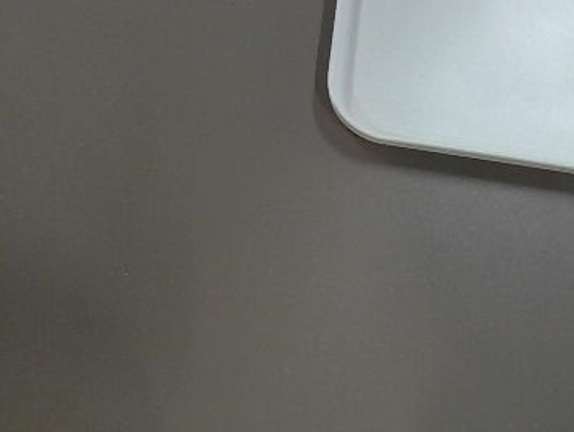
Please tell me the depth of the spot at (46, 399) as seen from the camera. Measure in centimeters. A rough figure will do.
35 centimeters.
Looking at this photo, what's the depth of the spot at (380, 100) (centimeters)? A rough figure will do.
42 centimeters.
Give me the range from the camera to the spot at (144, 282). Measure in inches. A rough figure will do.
15 inches.
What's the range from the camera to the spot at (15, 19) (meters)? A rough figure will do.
0.43 meters.
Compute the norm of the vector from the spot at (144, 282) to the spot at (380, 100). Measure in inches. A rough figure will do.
7 inches.
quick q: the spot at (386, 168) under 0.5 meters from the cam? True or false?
True.
